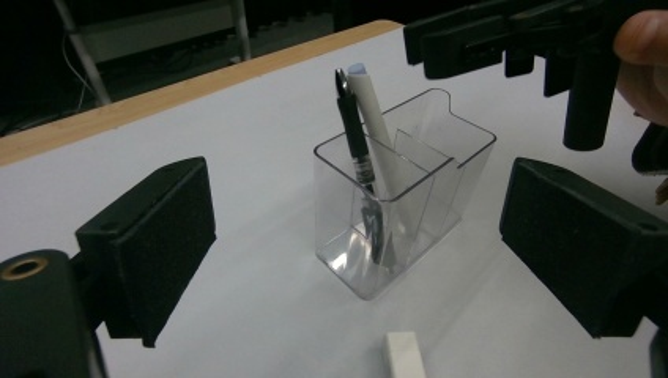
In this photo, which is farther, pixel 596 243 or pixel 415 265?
pixel 415 265

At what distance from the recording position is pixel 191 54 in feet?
6.508

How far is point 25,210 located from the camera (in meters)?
0.295

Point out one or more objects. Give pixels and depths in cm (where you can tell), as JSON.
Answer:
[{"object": "white marker", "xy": [377, 145], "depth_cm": 22.0}, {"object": "black pen", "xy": [352, 126]}, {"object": "holder", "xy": [410, 197], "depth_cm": 18.3}]

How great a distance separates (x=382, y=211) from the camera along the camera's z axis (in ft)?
0.580

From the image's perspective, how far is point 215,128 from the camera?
1.285 feet

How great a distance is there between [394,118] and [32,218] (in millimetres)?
313

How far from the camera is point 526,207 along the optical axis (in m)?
0.077

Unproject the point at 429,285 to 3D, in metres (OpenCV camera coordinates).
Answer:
(0.072, 0.073, 0.253)

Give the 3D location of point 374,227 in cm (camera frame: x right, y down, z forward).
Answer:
(2.3, 2.2, 18.8)

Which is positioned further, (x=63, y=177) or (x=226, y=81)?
(x=226, y=81)

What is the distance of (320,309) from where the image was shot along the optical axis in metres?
0.237

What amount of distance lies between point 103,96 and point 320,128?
1516 millimetres

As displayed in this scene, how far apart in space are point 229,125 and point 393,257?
266 millimetres

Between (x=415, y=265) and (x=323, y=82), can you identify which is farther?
(x=323, y=82)

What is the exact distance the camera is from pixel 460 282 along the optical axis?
25.6cm

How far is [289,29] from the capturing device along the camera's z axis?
2410 millimetres

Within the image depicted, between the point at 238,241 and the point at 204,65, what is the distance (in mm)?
1881
